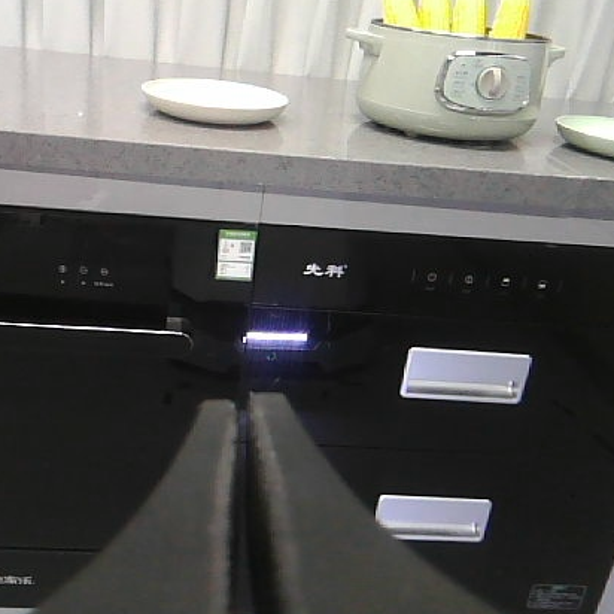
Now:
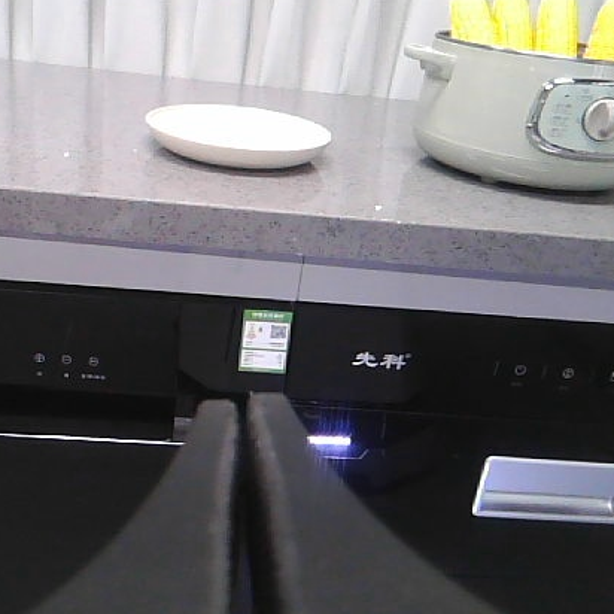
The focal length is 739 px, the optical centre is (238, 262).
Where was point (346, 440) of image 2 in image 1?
[304, 336]
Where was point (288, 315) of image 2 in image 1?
[253, 233]
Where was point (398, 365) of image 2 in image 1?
[338, 274]
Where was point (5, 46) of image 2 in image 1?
[18, 38]
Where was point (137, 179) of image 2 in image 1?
[136, 131]
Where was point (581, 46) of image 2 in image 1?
[488, 30]
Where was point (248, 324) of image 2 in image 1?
[222, 241]
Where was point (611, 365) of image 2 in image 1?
[502, 273]
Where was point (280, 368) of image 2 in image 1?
[248, 277]
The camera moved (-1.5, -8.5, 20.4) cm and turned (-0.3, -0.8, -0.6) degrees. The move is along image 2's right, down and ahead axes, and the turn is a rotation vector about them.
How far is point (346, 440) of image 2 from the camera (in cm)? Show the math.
Same point in image 1: (304, 336)
Lens distortion: small
Corrected for the turn = (304, 336) rotated by (0.3, 0.8, 0.6) degrees = (314, 333)
Shift in y = 333 - 440 = -107 px
Pixels from centre = 333 - 262 = 71 px
Depth = (focal length * move down - pixels from centre * move ahead) / shift = (739 * (-8.5) - 71 * 20.4) / (-107) = (-6281.5 - 1448.4) / (-107) = -7729.9 / (-107) = 72.2 cm
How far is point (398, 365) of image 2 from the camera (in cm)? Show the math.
Same point in image 1: (338, 274)
Lens distortion: small
Corrected for the turn = (338, 274) rotated by (0.3, 0.8, 0.6) degrees = (348, 271)
Shift in y = 271 - 365 = -94 px
Pixels from centre = 271 - 262 = 9 px
Depth = (focal length * move down - pixels from centre * move ahead) / shift = (739 * (-8.5) - 9 * 20.4) / (-94) = (-6281.5 - 183.6) / (-94) = -6465.1 / (-94) = 68.8 cm
